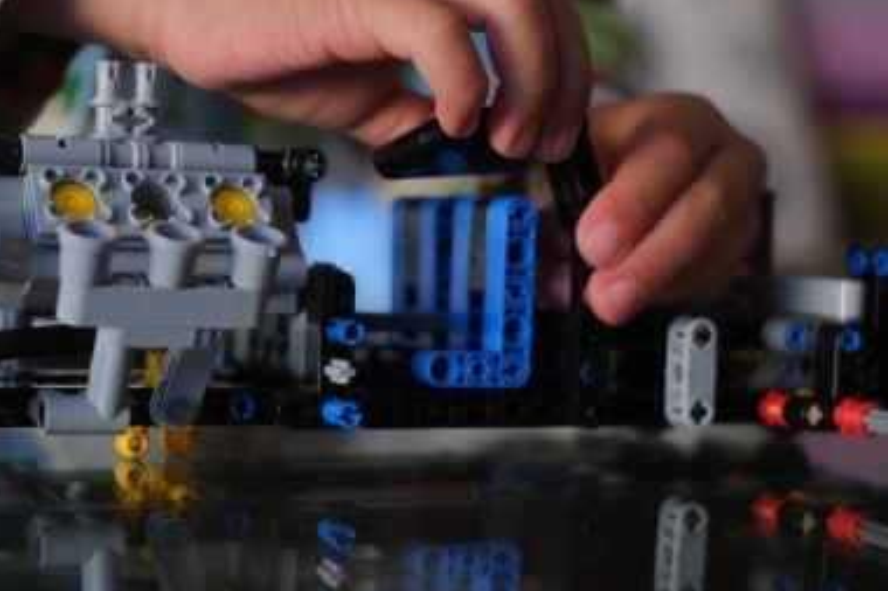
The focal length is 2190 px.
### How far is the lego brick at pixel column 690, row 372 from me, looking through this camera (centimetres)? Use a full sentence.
Looking through the camera, the lego brick at pixel column 690, row 372 is about 47.7 centimeters away.

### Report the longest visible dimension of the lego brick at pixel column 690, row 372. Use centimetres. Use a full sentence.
Based on the photo, the length of the lego brick at pixel column 690, row 372 is estimated at 2.4 centimeters.

